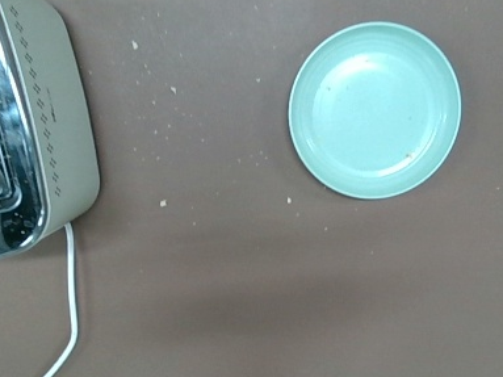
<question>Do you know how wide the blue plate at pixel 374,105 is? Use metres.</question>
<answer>0.196 metres</answer>
